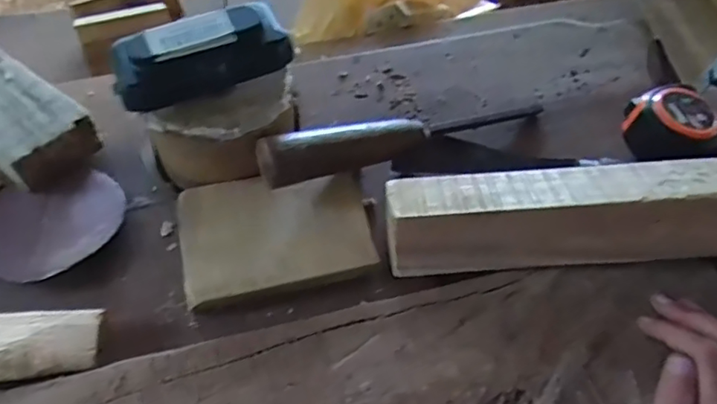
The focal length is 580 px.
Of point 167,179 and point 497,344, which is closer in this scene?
point 497,344

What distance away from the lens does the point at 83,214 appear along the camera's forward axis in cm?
38.9

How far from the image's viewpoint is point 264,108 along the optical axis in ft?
1.217

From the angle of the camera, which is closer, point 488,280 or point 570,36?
point 488,280

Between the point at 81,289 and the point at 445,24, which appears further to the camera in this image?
the point at 445,24

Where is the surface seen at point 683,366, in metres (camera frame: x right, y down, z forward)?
(0.178, 0.090, 0.317)

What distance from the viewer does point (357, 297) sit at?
14.90 inches

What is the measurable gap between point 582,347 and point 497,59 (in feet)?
0.867

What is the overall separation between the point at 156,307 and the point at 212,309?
35 millimetres

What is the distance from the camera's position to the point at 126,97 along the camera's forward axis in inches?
13.65

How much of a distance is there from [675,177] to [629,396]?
13.7 cm

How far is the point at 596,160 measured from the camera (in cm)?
41.6

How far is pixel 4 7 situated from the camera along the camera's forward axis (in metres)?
2.370

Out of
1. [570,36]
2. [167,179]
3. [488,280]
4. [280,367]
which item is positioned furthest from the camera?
[570,36]

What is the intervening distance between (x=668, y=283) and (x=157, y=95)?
0.339 meters

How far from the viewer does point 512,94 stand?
0.485 m

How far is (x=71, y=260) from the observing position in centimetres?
36.6

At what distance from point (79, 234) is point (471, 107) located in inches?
12.04

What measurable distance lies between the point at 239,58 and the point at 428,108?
6.76 inches

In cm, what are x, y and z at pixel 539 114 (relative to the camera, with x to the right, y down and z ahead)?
(14.6, -7.0, 46.8)

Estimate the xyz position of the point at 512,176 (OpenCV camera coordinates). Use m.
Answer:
(0.099, -0.016, 0.376)

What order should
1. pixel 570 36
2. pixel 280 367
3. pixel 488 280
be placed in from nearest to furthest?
pixel 280 367 < pixel 488 280 < pixel 570 36

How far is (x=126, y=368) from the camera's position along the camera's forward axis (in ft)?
1.056
